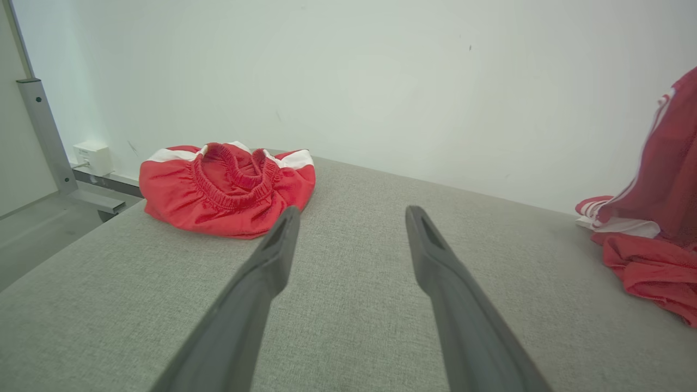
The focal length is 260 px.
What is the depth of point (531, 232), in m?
0.367
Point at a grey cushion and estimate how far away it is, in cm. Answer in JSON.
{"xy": [102, 311], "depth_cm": 19.1}
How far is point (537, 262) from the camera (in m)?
0.305
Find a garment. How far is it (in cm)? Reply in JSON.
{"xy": [219, 188], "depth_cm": 28.7}
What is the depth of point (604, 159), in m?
0.570
